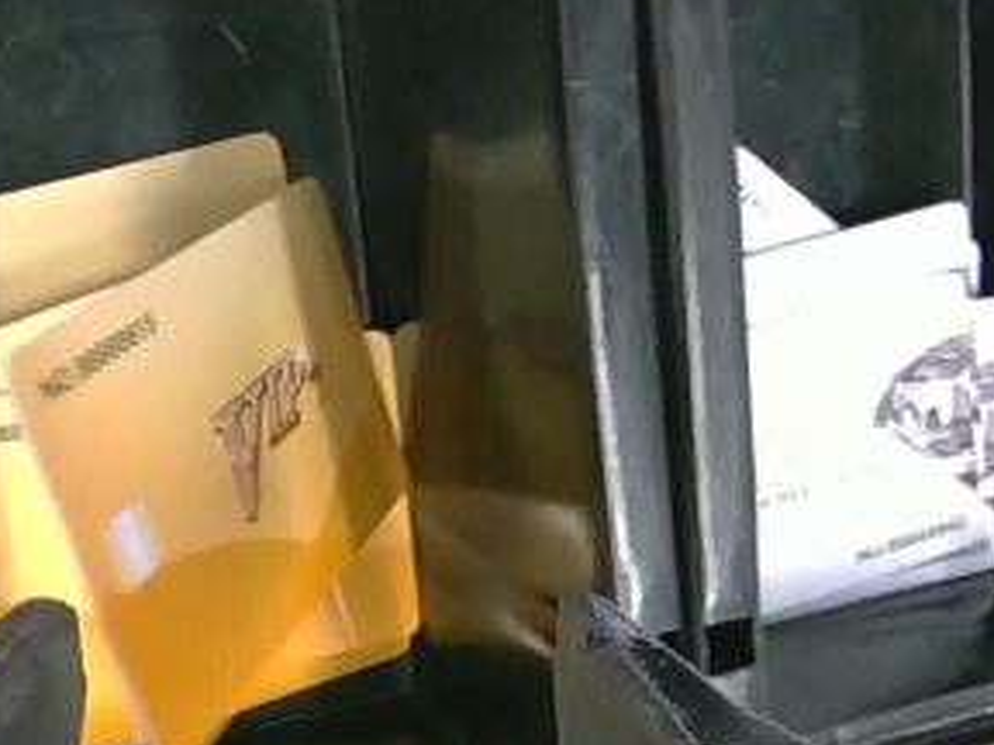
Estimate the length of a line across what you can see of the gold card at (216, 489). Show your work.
Physical span: about 5.5 cm
Opposite edges: (74, 541), (388, 427)
Span in pixels = sqrt((388 - 74)^2 + (541 - 427)^2) = 334 px
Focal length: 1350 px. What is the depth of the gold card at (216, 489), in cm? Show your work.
Depth = focal length * physical span / span in pixels = 1350 * 5.5 / 334 = 22.2 cm
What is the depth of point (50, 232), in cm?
20.7
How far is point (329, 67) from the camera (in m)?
0.22
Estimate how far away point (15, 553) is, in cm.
21.0
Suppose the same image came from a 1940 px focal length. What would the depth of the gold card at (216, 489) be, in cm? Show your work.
Depth = focal length * physical span / span in pixels = 1940 * 5.5 / 334 = 31.9 cm
